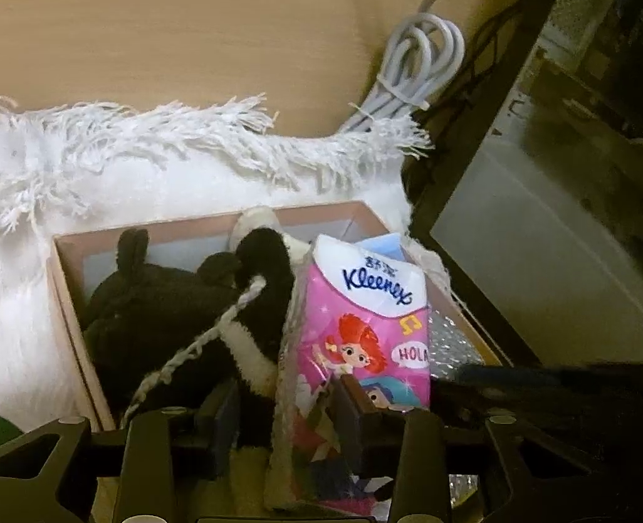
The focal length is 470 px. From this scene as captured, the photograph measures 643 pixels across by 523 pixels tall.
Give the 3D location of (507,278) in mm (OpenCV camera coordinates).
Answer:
(138, 11, 330)

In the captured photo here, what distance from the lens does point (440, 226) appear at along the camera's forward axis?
36.6cm

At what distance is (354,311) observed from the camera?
0.578 feet

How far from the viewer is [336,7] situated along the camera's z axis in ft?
0.940

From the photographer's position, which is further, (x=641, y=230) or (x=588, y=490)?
(x=641, y=230)

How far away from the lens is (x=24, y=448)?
0.072m

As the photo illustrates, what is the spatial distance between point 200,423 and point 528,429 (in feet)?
0.237

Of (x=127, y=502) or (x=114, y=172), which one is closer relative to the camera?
(x=127, y=502)

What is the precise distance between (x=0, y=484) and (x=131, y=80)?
246mm

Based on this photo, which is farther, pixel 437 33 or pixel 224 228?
pixel 437 33

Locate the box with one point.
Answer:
(64, 295)

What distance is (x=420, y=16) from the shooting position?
11.18 inches

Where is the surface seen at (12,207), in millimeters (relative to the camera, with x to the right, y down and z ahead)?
(-151, -28, 194)

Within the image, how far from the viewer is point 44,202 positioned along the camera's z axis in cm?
20.9

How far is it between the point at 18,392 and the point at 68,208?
0.100 meters

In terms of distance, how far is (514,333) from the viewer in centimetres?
32.3

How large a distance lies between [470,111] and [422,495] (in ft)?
1.050

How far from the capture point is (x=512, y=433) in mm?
88

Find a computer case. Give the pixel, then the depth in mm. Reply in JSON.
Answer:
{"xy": [593, 164], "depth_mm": 312}

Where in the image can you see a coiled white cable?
(417, 64)
